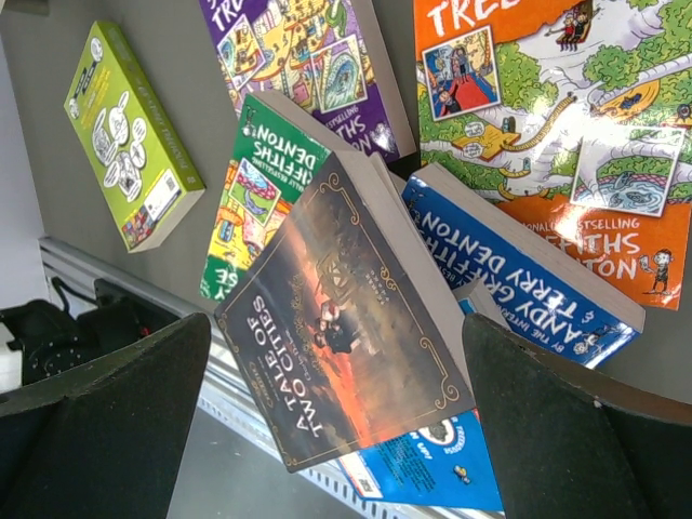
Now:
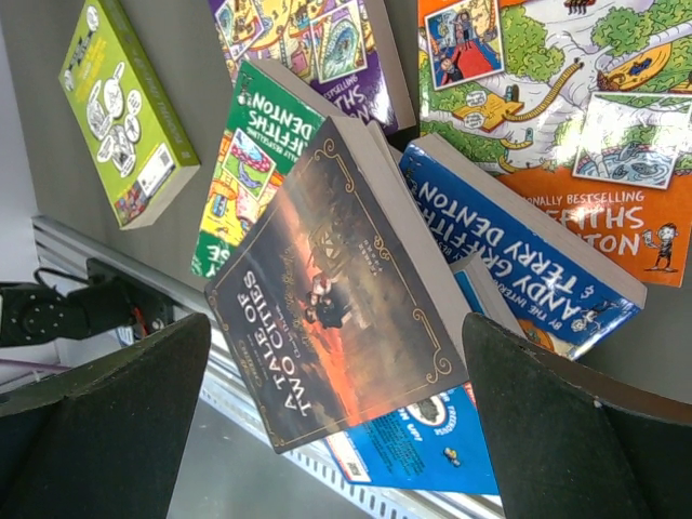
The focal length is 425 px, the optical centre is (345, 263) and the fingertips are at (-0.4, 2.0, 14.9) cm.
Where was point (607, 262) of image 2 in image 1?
[605, 285]
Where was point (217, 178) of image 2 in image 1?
[224, 205]
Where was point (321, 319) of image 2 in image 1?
[331, 344]
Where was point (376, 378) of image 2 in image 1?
[386, 403]
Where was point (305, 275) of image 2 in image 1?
[313, 301]
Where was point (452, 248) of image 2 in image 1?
[455, 274]
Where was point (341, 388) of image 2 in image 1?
[352, 411]
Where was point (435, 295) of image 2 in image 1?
[440, 324]
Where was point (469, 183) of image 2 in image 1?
[471, 213]
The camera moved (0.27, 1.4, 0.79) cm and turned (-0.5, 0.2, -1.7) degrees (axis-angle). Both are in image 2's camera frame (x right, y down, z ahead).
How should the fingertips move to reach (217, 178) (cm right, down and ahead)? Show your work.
Same point in image 1: (224, 205)
Lens distortion: small
Corrected for the turn = (224, 205) rotated by (0.5, -0.2, 1.7) degrees = (224, 198)
Parallax in y = 198 - 178 = 20 px
Pixels from centre = 198 - 263 = -65 px
Depth = (focal length * move down - pixels from centre * move ahead) / parallax = (425 * 1.4 - (-65) * 0.79) / 20 = (595 - (-51.35)) / 20 = 646.35 / 20 = 32.3 cm
Right of the camera = (x - centre x) * depth / focal length = (217 - 345) * 32.3 / 425 = -9.7 cm
Down from the camera = (y - centre y) * depth / focal length = (178 - 263) * 32.3 / 425 = -6.5 cm
Offset = (right, down, depth) - fingertips = (-9.7, -6.5, 32.3) - (-0.4, 2.0, 14.9) = (-9.3, -8.5, 17.4) cm
Between the fingers? no
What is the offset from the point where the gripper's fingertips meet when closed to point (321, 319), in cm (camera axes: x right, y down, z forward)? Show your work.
Same point in image 1: (331, 344)
Lens distortion: small
Corrected for the turn = (331, 344) rotated by (0.5, -0.2, 1.7) degrees = (327, 340)
Parallax in y = 340 - 319 = 21 px
Pixels from centre = 340 - 263 = 77 px
Depth = (focal length * move down - pixels from centre * move ahead) / parallax = (425 * 1.4 - 77 * 0.79) / 21 = (595 - 60.83) / 21 = 534.17 / 21 = 25.4 cm
Right of the camera = (x - centre x) * depth / focal length = (321 - 345) * 25.4 / 425 = -1.4 cm
Down from the camera = (y - centre y) * depth / focal length = (319 - 263) * 25.4 / 425 = 3.3 cm
Offset = (right, down, depth) - fingertips = (-1.4, 3.3, 25.4) - (-0.4, 2.0, 14.9) = (-1.0, 1.3, 10.5) cm
Between the fingers? no
